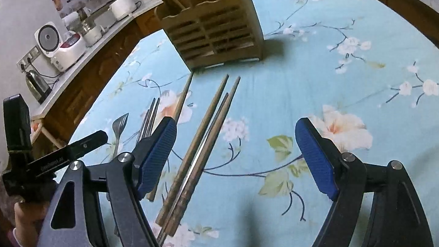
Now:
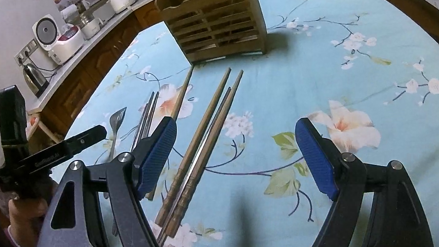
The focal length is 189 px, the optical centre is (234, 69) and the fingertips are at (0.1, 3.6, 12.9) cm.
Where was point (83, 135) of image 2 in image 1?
[86, 140]
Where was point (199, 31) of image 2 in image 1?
[198, 39]
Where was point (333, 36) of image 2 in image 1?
[329, 41]
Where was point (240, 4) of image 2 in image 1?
[236, 12]
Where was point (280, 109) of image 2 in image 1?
[275, 113]
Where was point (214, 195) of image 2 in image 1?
[212, 196]
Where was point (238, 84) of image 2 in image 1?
[235, 90]
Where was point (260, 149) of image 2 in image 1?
[256, 151]
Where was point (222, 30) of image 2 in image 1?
[219, 38]
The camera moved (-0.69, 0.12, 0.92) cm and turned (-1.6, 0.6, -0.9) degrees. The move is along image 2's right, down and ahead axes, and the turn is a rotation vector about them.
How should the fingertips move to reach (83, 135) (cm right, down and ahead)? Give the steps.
Match in image 1: (86, 140)
Lens distortion: too large to triangulate
Depth by eye ~ 15.2 cm
Right of the camera ~ -17.1 cm
Down from the camera ~ 7.5 cm
From the fingertips = (right, down, depth) - fingertips = (-17.1, 7.5, 15.2) - (0.1, 3.6, 12.9) = (-17.2, 3.9, 2.3) cm
Between the fingers? no
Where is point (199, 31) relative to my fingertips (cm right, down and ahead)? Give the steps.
Match in image 1: (198, 39)
Lens distortion: small
Corrected for the turn = (198, 39) rotated by (1.6, -0.6, 0.9) degrees = (196, 33)
Disparity in x = 196 - 199 = -3 px, too small to triangulate
Depth by eye ~ 29.5 cm
Right of the camera ~ -5.6 cm
Down from the camera ~ -6.0 cm
From the fingertips = (right, down, depth) - fingertips = (-5.6, -6.0, 29.5) - (0.1, 3.6, 12.9) = (-5.7, -9.6, 16.6) cm
Between the fingers? no
